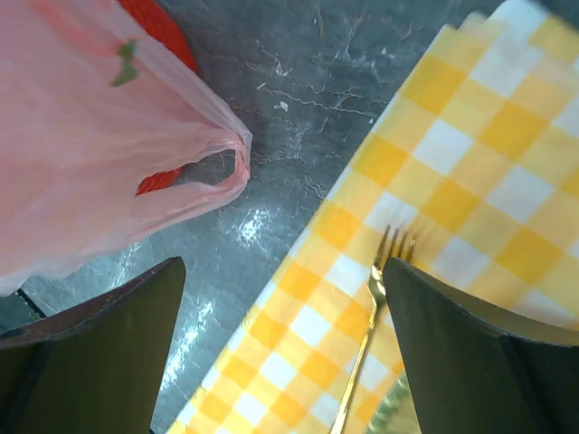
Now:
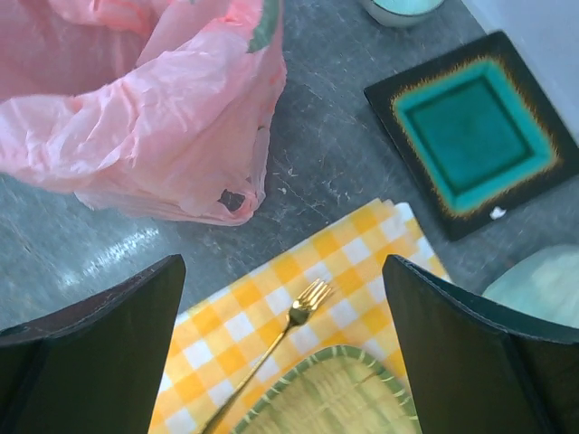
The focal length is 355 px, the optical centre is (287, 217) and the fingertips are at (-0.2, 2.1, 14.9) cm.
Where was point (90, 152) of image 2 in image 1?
out of view
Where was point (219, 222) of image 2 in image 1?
[208, 208]
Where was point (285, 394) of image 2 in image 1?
[404, 408]
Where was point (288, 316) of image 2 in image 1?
[371, 293]
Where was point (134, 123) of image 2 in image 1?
out of view
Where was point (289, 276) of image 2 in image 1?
[344, 235]
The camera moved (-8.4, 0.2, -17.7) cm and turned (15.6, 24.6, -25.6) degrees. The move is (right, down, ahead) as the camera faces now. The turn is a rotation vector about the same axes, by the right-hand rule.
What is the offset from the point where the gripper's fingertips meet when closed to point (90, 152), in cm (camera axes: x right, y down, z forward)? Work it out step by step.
In image 1: out of view, so can't triangulate
Depth ≈ 18.5 cm
Right of the camera ≈ -10.4 cm
Down from the camera ≈ -3.5 cm
Offset = (right, down, depth) - fingertips = (-10.4, -3.5, 18.5) - (-0.2, 2.1, 14.9) = (-10.2, -5.6, 3.6) cm
Would closing now pinch that exact spot? no
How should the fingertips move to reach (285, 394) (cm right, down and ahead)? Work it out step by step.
In image 1: (404, 408)
Lens distortion: small
With the camera's turn undone = (404, 408) rotated by (-15.6, -24.6, 25.6) degrees = (119, 563)
Parallax in y = 563 - 394 = 169 px
Pixels from centre = 563 - 217 = 346 px
Depth = (focal length · move down - pixels from centre · move ahead) / parallax = (355 · 0.2 - 346 · (-17.7)) / 169 = (71 - (-6124.2)) / 169 = 6195.2 / 169 = 36.7 cm
Right of the camera ≈ -0.2 cm
Down from the camera ≈ 18.5 cm
Offset = (right, down, depth) - fingertips = (-0.2, 18.5, 36.7) - (-0.2, 2.1, 14.9) = (0.0, 16.4, 21.8) cm
Would closing now pinch that exact spot? no
